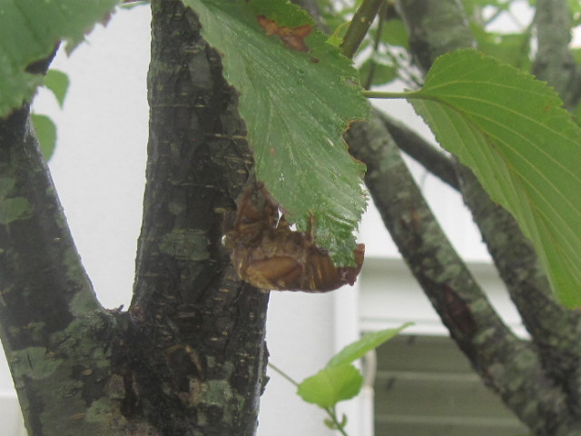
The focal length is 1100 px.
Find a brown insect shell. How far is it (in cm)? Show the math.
Location: (282, 251)
Edge pixels: (236, 222), (352, 283)
Size in pixels = √((352 − 236)² + (283 − 222)²) = 131 px
Actual size ≈ 2.8 cm
Distance = focal length × actual size / size in pixels = 1100 × 2.8 / 131 = 23.5 cm
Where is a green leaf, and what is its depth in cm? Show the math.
Location: (364, 345)
Edge pixels: (327, 365), (412, 322)
Size in pixels = √((412 − 327)² + (365 − 322)²) = 95 px
Actual size ≈ 3.2 cm
Distance = focal length × actual size / size in pixels = 1100 × 3.2 / 95 = 37.1 cm
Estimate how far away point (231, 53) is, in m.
0.211
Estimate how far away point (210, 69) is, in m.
0.261
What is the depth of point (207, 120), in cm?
26.0
